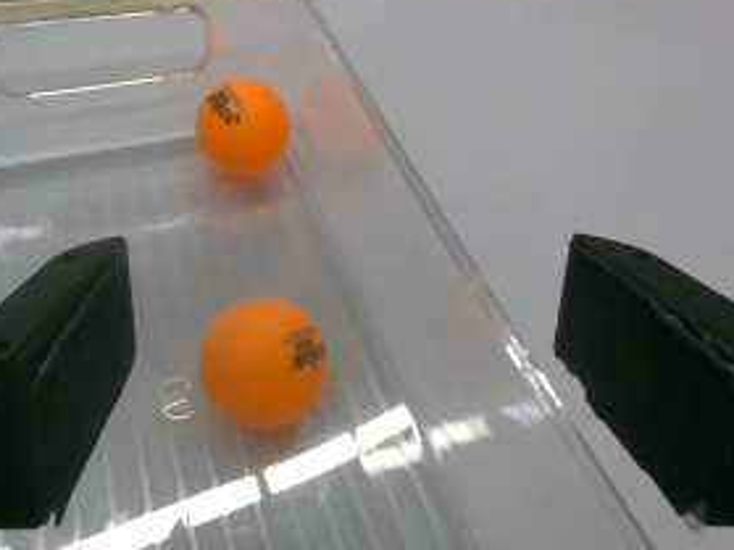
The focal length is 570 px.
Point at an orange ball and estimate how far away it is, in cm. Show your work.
Position in the image: (264, 351)
Edges: (217, 316), (308, 407)
Apparent size = sqrt((308 - 217)^2 + (407 - 316)^2) = 129 px
Real size ≈ 4.0 cm
Depth = focal length * real size / apparent size = 570 * 4.0 / 129 = 17.7 cm
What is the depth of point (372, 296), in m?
0.230
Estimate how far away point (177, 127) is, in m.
0.274
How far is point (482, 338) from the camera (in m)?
0.224
